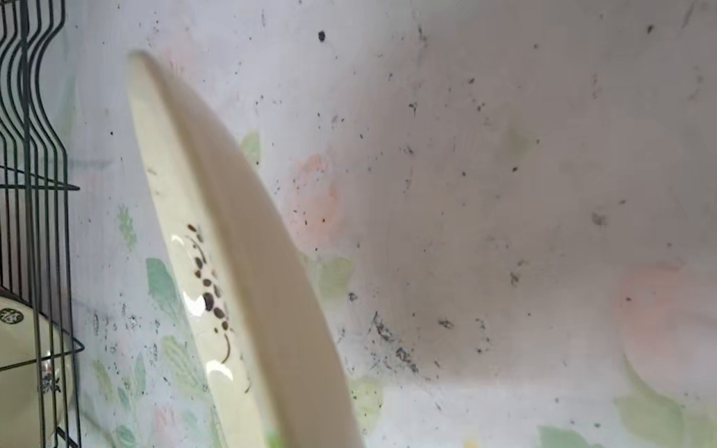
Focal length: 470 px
Of point column 51, row 352 and point column 430, row 396, which one is farther from the camera? -> point column 51, row 352
Give the depth of point column 701, row 212 relative to the camera. -> about 0.135 m
how far between point column 701, row 212 and point column 80, row 82 -> about 0.433 m
dist point column 51, row 352 to point column 485, row 387? -> about 0.424 m
Find the depth of point column 485, row 387. -> about 0.176 m
